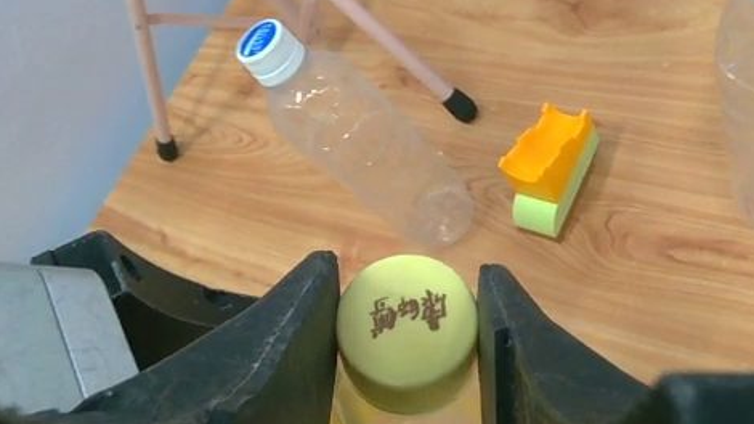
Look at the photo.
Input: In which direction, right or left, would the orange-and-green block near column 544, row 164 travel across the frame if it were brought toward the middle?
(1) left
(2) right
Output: 1
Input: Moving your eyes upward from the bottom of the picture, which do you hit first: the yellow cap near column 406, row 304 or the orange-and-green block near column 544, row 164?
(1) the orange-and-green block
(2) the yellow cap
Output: 2
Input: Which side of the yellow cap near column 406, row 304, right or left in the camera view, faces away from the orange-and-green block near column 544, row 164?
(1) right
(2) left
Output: 2
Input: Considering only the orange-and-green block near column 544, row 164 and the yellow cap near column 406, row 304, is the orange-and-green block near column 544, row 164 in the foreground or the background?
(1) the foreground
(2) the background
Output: 2
